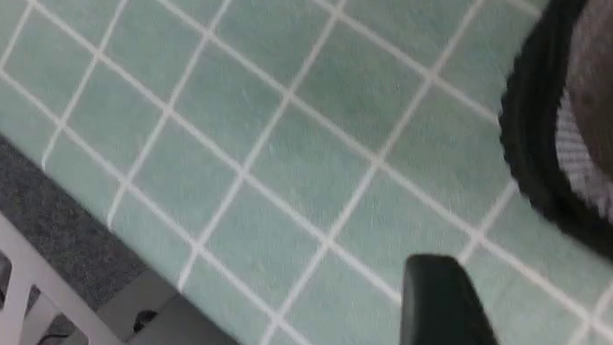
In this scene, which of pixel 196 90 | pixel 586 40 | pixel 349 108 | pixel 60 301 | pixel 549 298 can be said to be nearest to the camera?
pixel 586 40

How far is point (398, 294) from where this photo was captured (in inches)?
13.25

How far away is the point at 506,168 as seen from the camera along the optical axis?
0.318 m

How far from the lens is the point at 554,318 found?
0.314 meters

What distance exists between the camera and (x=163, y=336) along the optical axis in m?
0.658

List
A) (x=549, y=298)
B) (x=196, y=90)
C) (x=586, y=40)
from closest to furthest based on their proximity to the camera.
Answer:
(x=586, y=40)
(x=549, y=298)
(x=196, y=90)

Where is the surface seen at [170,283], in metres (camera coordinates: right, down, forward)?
(-0.064, 0.052, 0.380)

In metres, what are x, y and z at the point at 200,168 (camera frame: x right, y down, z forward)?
(-0.049, -0.002, 0.370)

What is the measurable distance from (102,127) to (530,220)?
204 millimetres

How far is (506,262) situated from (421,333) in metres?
0.233

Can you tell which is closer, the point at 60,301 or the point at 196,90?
the point at 196,90

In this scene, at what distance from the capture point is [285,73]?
1.155 feet

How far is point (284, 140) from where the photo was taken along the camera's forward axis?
13.91 inches

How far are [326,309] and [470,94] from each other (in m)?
0.108

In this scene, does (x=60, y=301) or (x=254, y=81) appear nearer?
(x=254, y=81)

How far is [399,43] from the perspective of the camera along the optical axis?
332 mm

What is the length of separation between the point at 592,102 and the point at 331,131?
11.0 cm

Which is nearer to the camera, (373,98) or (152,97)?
(373,98)

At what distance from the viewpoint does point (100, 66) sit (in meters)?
0.390

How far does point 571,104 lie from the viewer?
27.6 cm

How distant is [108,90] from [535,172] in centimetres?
20.9

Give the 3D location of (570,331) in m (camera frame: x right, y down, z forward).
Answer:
(0.098, 0.059, 0.312)
